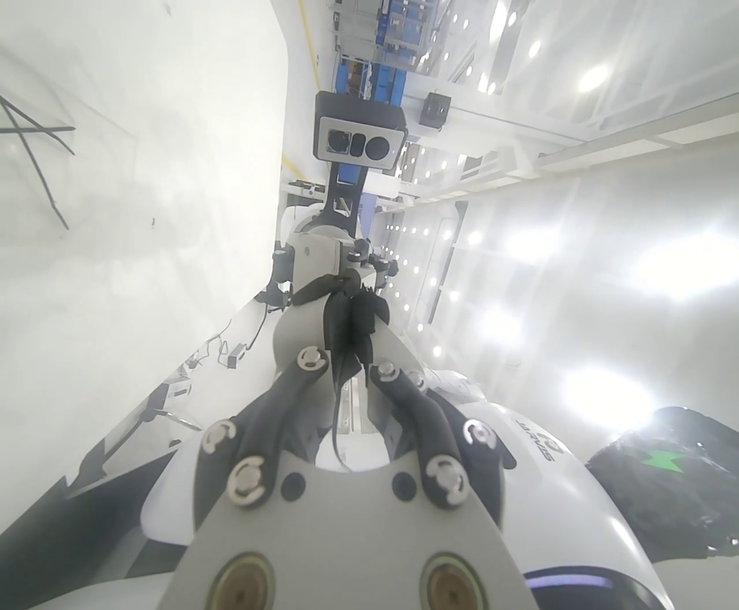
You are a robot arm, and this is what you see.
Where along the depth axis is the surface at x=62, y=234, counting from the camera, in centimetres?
19.4 cm.

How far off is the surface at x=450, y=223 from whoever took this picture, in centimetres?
603.2 cm.

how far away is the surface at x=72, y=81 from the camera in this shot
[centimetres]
18.4 cm.

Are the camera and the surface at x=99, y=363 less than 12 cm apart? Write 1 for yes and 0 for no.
0

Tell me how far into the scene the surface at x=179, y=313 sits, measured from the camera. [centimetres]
35.9 cm.

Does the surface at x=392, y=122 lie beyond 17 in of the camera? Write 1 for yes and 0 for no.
0

